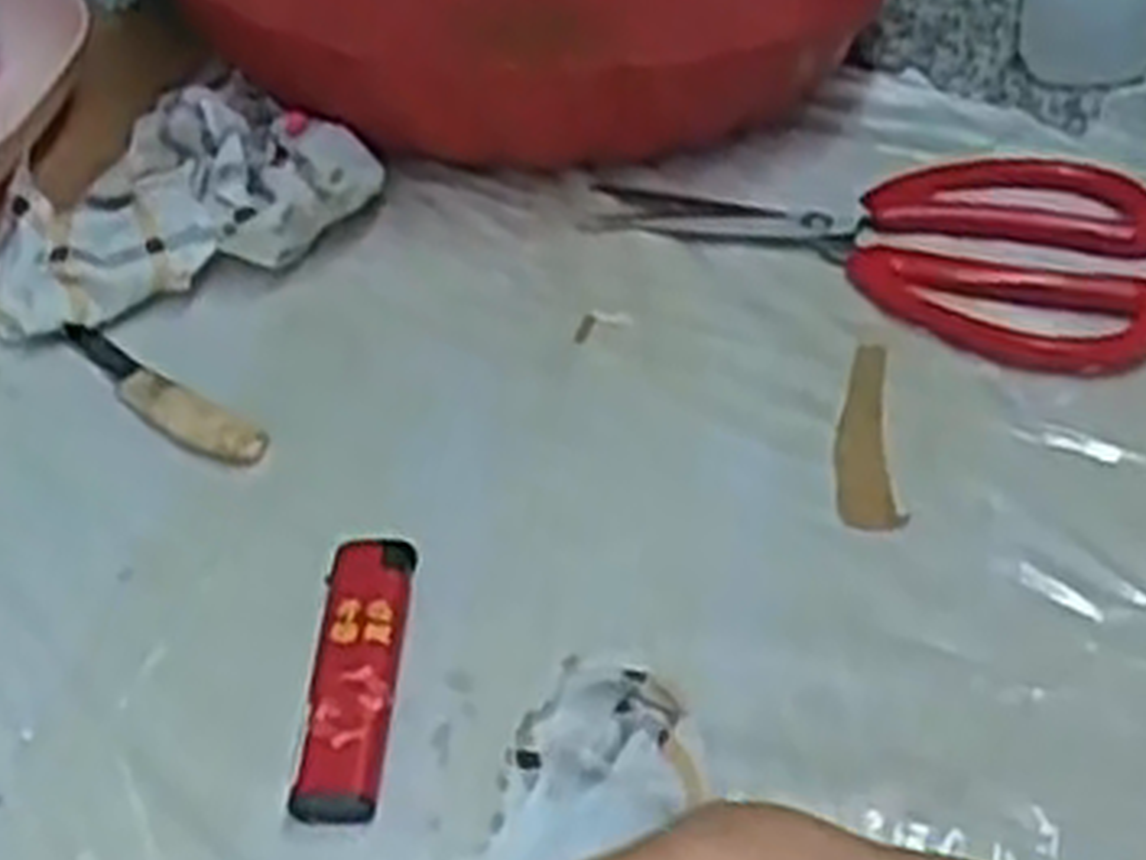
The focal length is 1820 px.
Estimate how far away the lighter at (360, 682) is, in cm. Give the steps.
Edge pixels: (378, 538), (329, 825)
Actual span ≈ 6.4 cm
Span in the image = √((378 - 329)² + (825 - 538)²) = 291 px
Distance from the camera = focal length × actual span / span in the image = 1820 × 6.4 / 291 = 40.0 cm
